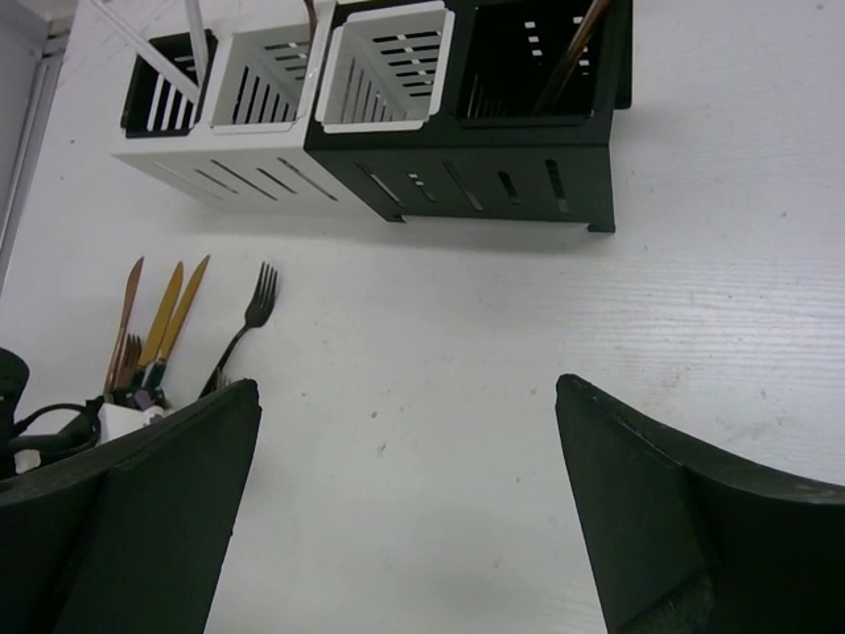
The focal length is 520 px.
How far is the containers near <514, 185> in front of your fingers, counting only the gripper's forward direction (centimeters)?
19.6 centimeters
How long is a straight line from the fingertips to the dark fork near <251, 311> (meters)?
0.370 meters
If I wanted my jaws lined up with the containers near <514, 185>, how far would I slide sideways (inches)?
2.5 inches to the right
